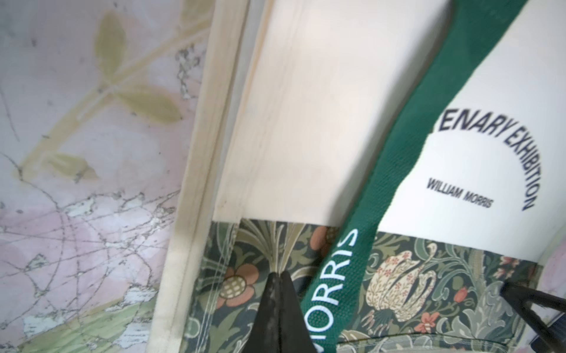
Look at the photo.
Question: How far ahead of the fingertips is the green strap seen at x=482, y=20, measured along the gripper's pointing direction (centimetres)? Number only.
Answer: 3.4

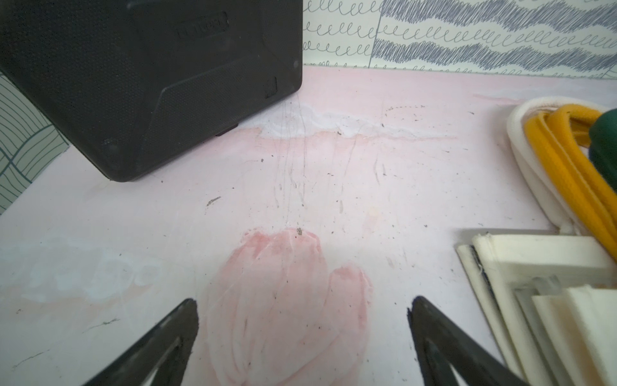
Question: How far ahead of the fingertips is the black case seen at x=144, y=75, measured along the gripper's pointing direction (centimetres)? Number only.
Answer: 11.2

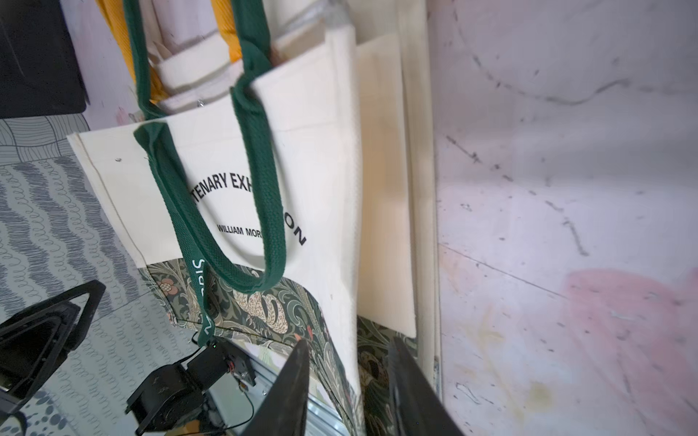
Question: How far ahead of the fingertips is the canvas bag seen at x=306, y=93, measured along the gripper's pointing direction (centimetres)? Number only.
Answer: 5.4

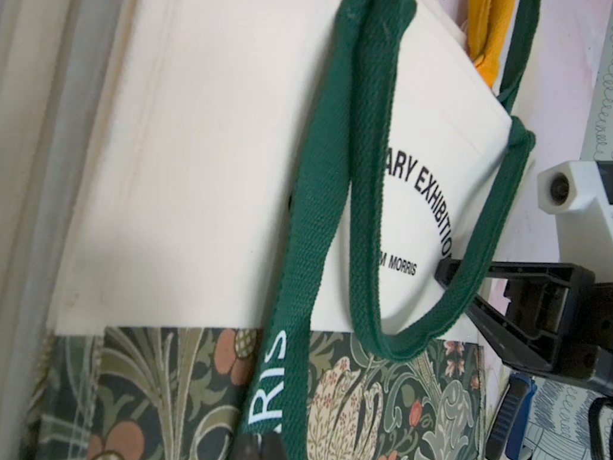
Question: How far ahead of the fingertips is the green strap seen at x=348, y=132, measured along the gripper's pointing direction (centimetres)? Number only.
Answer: 9.4

